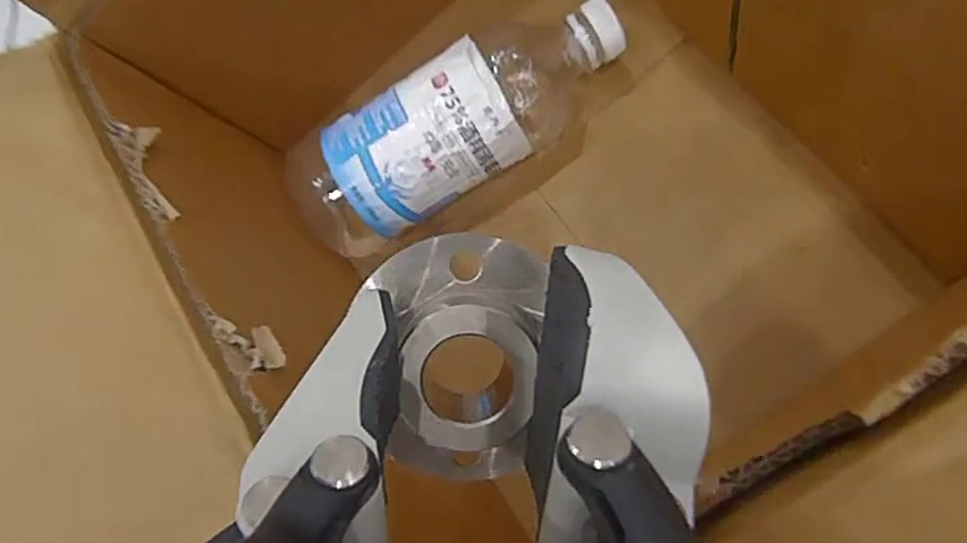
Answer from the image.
Would a finger opening of 3 cm be wide enough for the bottle at pixel (492, 98)? Write 1 for yes and 0 for no.
Answer: 0
Relative to the box at pixel (861, 142), is the bottle at pixel (492, 98) on the left or the right in the image?
Answer: left
